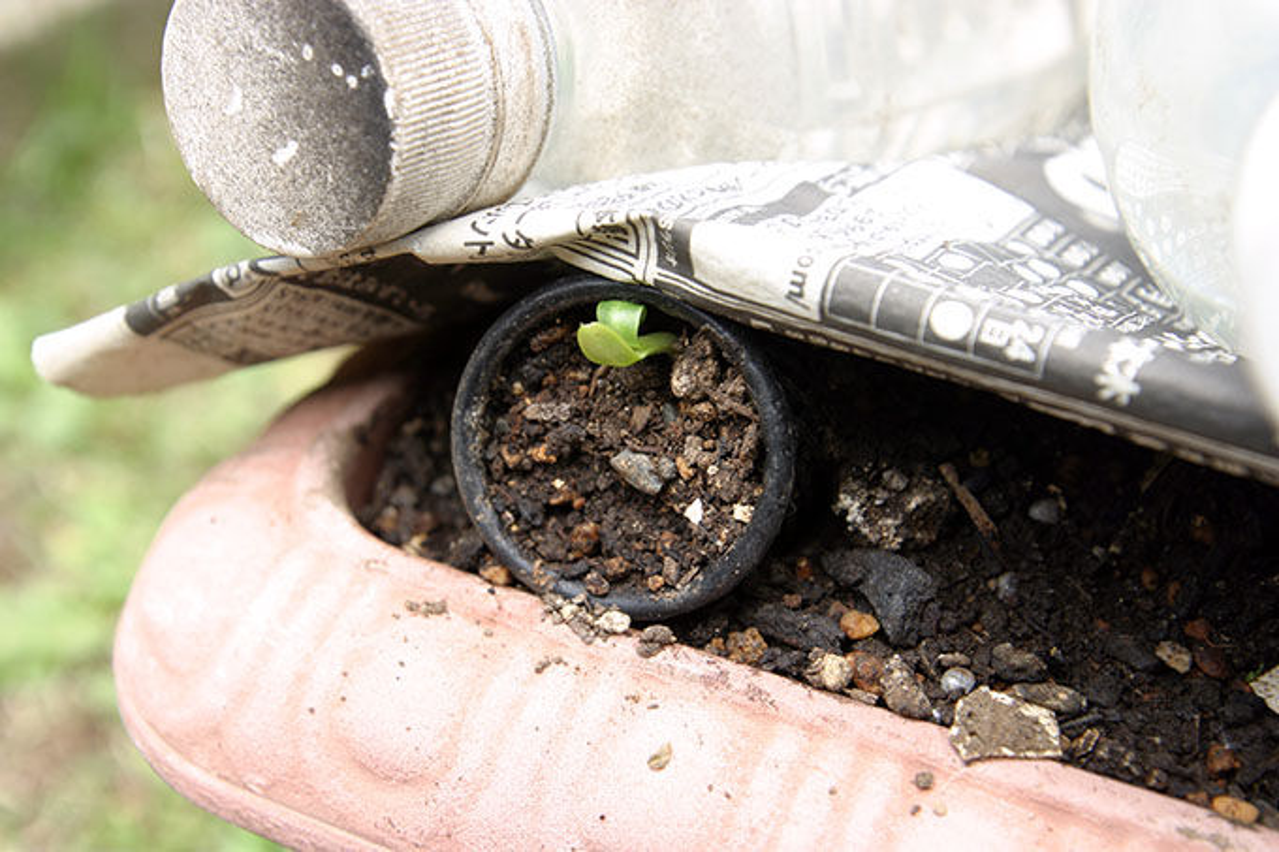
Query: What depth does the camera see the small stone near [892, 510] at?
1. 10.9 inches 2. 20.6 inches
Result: 1
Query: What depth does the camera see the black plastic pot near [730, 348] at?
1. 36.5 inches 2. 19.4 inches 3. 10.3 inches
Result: 3
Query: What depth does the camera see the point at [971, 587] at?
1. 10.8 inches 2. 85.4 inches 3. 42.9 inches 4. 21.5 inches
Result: 1
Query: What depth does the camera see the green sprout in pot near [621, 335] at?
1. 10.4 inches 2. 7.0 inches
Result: 1
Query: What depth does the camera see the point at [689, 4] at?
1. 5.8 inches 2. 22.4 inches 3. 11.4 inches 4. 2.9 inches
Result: 3
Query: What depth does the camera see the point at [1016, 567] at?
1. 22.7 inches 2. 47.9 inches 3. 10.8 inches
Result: 3
